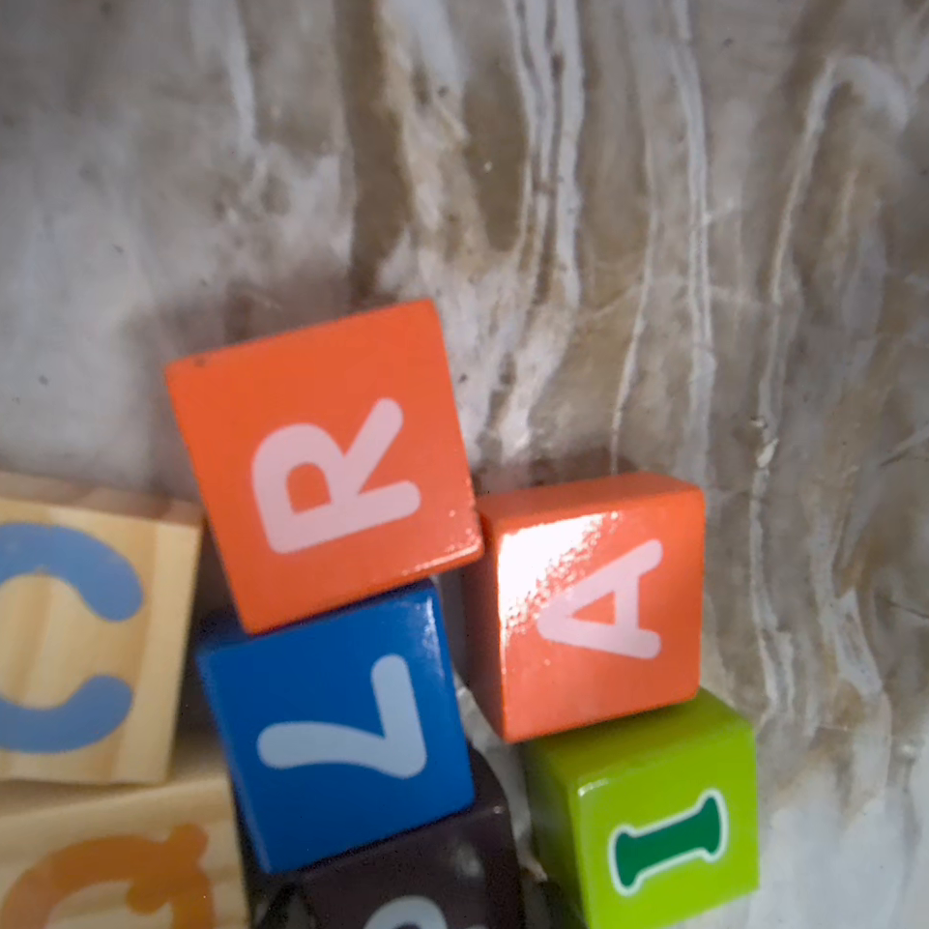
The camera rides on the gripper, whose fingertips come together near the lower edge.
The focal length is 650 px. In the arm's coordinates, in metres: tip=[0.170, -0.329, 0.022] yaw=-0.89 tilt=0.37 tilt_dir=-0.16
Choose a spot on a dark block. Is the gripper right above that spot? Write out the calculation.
Dark block: at (416, 901)
Going straight down, the gripper lands at: (428, 916)
Gap right in the image ≈ -0.004 m
Gap up in the image ≈ 0.008 m
Image right, in the arm's axes = (cos(yaw), sin(yaw)) = (cos(-0.89), sin(-0.89)) = (0.629, -0.777)
Image up, in the arm's axes = (-sin(yaw), cos(yaw)) = (0.777, 0.629)
Move = gap right × image right + gap up × image up = -0.004 × (0.629, -0.777) + 0.008 × (0.777, 0.629) = (0.004, 0.008) m
New position = tip + move = (0.170, -0.329) + (0.004, 0.008) = (0.174, -0.321) m
Distance to move = √(0.004² + 0.008²) = 0.009 m
Lined up (within 0.02 m)? 0.009 < 0.02, so yes
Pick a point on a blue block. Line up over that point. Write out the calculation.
Blue block: at (333, 700)
Going straight down, the gripper lands at: (428, 916)
Gap right in the image ≈ -0.013 m
Gap up in the image ≈ 0.036 m
Image right, in the arm's axes = (cos(yaw), sin(yaw)) = (cos(-0.89), sin(-0.89)) = (0.629, -0.777)
Image up, in the arm's axes = (-sin(yaw), cos(yaw)) = (0.777, 0.629)
Move = gap right × image right + gap up × image up = -0.013 × (0.629, -0.777) + 0.036 × (0.777, 0.629) = (0.020, 0.033) m
New position = tip + move = (0.170, -0.329) + (0.020, 0.033) = (0.190, -0.296) m
Distance to move = √(0.020² + 0.033²) = 0.039 m
Already lined up (within 0.02 m)? 0.039 ≥ 0.02, so no
